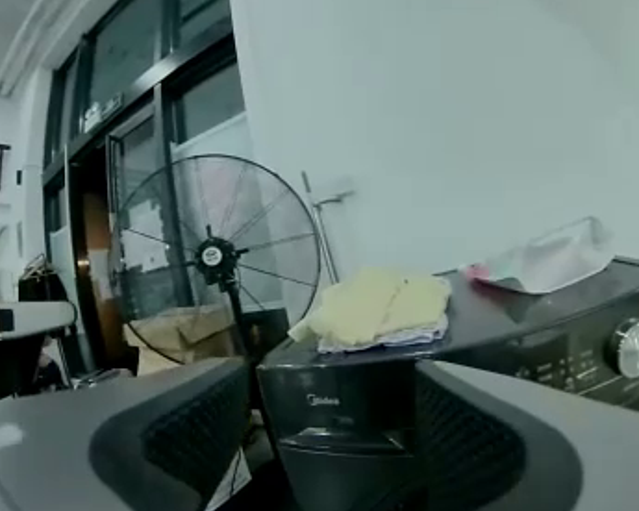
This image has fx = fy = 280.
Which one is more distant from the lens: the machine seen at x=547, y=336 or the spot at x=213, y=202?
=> spot at x=213, y=202
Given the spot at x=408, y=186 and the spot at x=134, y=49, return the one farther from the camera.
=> spot at x=134, y=49
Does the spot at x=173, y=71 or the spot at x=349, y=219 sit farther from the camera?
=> spot at x=173, y=71
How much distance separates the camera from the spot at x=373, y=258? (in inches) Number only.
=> 42.6
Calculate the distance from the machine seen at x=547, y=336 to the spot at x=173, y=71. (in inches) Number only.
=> 96.9
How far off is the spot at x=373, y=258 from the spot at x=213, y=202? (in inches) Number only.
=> 26.0
